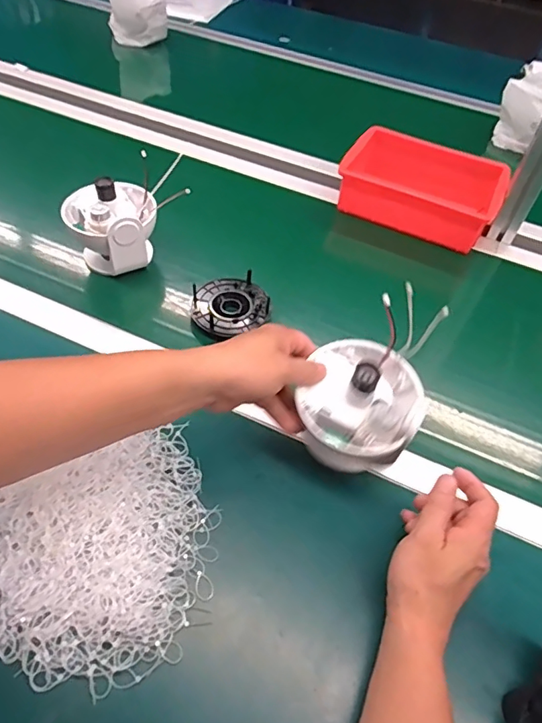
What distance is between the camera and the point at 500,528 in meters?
0.487

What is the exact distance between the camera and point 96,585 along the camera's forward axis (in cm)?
40.4

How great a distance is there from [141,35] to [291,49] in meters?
0.358

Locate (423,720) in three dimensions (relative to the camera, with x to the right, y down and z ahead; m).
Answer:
(0.101, 0.238, 0.327)

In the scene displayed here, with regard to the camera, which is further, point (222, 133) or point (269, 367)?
point (222, 133)

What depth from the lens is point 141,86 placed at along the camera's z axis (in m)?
1.197

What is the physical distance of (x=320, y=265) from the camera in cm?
84.0

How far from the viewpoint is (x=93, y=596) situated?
40.0 centimetres

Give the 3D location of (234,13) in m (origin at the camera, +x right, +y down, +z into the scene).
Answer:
(-0.100, -0.957, 1.357)

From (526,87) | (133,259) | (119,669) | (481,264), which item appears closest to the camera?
(119,669)

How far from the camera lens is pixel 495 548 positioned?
0.479 m

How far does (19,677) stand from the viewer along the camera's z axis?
37.9 cm

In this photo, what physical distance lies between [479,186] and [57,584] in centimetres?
79.4

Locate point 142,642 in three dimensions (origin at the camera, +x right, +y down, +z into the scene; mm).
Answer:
(-103, 224, 394)

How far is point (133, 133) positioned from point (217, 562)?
2.609ft

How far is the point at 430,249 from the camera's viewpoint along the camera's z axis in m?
0.773

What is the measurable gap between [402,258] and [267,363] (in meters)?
0.458

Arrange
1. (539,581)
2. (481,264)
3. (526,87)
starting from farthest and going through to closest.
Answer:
1. (526,87)
2. (481,264)
3. (539,581)

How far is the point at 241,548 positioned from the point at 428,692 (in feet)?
0.615

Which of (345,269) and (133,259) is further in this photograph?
(345,269)

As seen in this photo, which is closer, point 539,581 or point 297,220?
point 539,581

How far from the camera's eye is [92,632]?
0.391m

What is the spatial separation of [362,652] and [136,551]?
0.206 m
